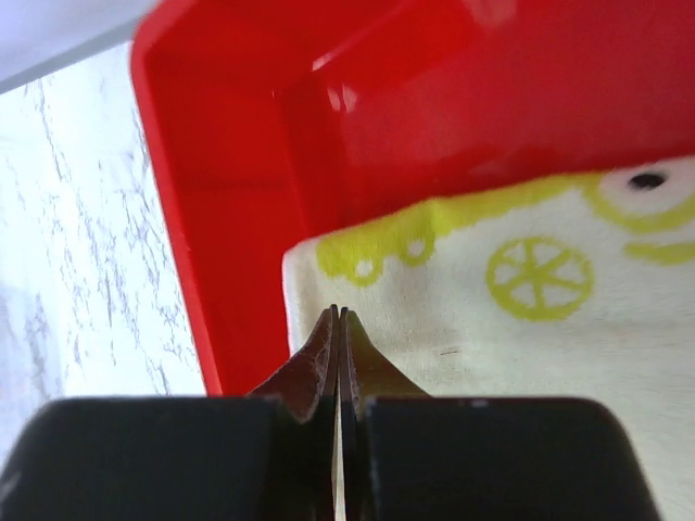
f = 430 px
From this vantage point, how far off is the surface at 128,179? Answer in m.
0.344 m
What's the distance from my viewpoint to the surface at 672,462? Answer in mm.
131 mm
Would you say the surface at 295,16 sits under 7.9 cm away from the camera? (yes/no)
no
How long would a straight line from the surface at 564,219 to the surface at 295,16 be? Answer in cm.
14.3 cm
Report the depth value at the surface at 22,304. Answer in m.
0.491 m
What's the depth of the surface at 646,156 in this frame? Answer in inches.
5.9 in
